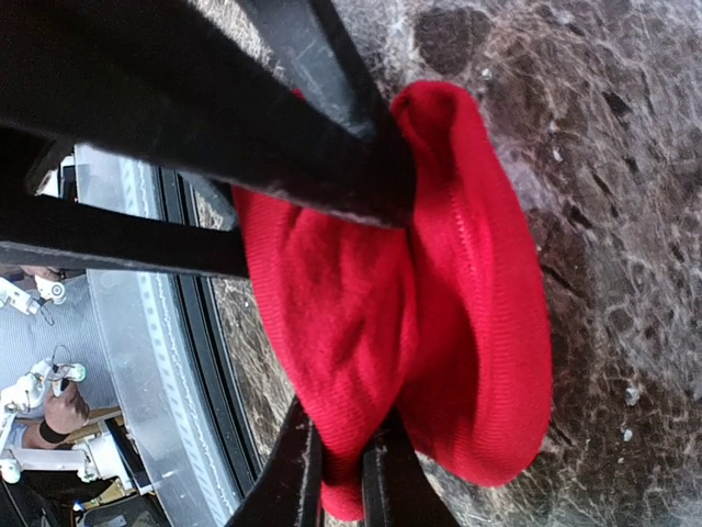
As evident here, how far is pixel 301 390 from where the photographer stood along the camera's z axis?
6.2 centimetres

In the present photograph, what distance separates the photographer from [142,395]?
0.34 meters

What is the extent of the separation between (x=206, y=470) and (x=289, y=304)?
226 mm

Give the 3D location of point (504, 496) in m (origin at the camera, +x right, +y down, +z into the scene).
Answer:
(0.039, 0.055, 0.071)

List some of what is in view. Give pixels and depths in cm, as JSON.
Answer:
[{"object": "red sock", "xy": [472, 331], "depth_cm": 6.4}]

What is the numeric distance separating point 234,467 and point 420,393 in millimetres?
168

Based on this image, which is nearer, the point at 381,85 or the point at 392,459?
the point at 392,459

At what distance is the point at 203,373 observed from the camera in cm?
19.5

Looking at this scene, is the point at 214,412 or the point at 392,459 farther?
the point at 214,412

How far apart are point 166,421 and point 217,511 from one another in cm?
8.8

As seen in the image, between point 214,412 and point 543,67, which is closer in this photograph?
point 543,67

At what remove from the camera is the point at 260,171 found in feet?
0.13

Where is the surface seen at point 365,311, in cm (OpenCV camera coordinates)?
(0.4, 0.8, 6.1)

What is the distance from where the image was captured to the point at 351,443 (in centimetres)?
6.0

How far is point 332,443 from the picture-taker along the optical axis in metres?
0.06

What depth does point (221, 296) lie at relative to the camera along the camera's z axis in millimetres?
154

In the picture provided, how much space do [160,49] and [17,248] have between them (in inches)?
1.96

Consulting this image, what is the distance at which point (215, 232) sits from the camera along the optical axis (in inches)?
3.02
